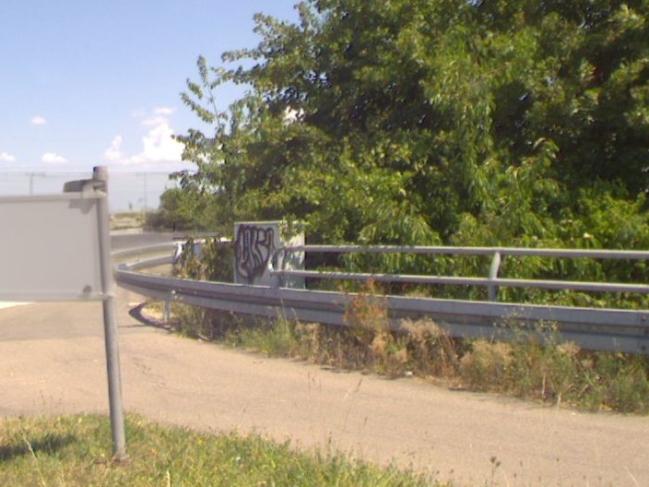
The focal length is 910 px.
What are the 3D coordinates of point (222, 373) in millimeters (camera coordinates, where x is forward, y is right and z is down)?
(8351, -945, 1148)

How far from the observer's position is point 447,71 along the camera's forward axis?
10.2 meters

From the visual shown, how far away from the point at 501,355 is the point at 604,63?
15.0 feet

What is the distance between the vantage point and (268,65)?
476 inches

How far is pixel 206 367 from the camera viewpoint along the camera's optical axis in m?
8.60

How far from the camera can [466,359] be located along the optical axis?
27.0 feet

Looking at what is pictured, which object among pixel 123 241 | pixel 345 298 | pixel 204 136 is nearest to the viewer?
pixel 123 241

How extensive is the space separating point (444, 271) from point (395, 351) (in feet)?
4.93

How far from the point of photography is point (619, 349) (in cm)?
730

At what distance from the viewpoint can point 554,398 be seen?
7.24m

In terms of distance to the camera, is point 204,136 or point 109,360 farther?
point 204,136

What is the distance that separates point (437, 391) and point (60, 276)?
382 centimetres

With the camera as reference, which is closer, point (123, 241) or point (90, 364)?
point (123, 241)

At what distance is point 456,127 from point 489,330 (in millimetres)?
3569

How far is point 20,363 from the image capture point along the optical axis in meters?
8.91

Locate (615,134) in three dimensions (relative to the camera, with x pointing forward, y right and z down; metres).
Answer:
(11.98, 3.43, -1.29)

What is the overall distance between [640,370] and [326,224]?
3.81m

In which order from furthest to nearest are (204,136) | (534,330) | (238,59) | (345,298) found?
(204,136) → (238,59) → (345,298) → (534,330)

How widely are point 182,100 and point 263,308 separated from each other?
394 inches

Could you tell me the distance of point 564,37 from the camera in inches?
377

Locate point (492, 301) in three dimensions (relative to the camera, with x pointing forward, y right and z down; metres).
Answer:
(8.41, 1.41, 0.48)

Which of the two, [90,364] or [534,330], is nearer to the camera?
[534,330]

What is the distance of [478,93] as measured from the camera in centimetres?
1008
